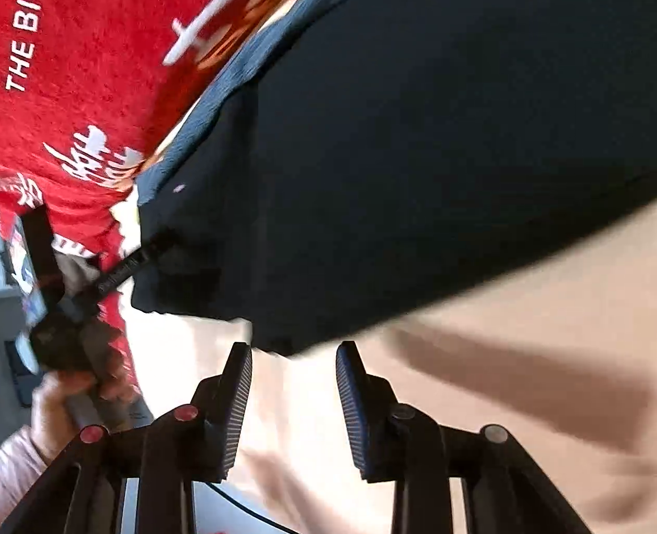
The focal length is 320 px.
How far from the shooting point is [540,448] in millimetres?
101

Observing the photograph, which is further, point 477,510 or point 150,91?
point 150,91

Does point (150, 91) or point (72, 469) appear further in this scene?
point (150, 91)

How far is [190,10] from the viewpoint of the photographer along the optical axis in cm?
16.0

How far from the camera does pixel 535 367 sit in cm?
10.8

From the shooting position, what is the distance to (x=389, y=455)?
0.07m

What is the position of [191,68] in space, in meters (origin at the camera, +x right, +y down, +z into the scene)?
(-0.113, -0.173, 0.220)

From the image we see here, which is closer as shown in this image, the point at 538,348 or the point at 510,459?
the point at 510,459

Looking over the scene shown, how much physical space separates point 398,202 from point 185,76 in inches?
8.94

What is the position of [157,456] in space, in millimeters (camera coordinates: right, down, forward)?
(-38, 44, 56)

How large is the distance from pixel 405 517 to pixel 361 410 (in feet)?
0.12

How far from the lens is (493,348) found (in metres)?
0.12

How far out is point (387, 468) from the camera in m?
0.07

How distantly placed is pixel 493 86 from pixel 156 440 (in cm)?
16.0

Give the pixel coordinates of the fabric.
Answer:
(279, 338)

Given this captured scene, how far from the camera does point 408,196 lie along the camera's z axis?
0.14 metres

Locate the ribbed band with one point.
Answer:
(273, 46)

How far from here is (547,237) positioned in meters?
0.10

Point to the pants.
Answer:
(455,125)
